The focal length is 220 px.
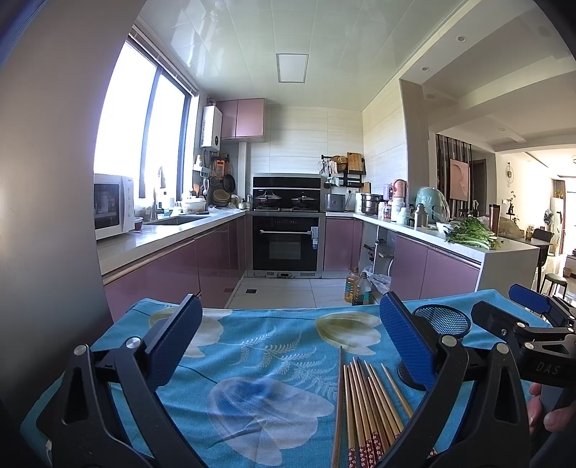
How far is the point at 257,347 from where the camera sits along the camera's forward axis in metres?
0.296

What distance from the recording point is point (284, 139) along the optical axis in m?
2.809

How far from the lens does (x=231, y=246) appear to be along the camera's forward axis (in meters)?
1.931

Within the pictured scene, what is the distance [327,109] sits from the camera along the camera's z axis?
2749 millimetres

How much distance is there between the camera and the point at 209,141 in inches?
88.01

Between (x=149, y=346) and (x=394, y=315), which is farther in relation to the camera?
(x=394, y=315)

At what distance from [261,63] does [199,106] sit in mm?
877

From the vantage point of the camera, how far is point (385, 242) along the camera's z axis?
172.5 centimetres

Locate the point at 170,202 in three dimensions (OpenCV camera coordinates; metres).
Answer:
(-0.987, -0.248, 1.621)

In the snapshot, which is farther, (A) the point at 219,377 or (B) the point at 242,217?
(B) the point at 242,217

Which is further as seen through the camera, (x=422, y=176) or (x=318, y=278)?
(x=318, y=278)

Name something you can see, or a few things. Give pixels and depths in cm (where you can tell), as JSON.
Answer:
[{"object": "blue floral tablecloth", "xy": [259, 360], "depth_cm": 26.9}, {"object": "grey fridge wall", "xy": [47, 215]}]

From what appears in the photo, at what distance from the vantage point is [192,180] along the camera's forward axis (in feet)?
6.992

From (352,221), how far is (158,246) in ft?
6.894

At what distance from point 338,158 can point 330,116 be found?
0.638m

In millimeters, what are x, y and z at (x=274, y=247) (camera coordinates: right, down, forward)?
(-180, 161, 2475)

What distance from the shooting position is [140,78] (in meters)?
1.087

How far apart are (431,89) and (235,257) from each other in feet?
9.364
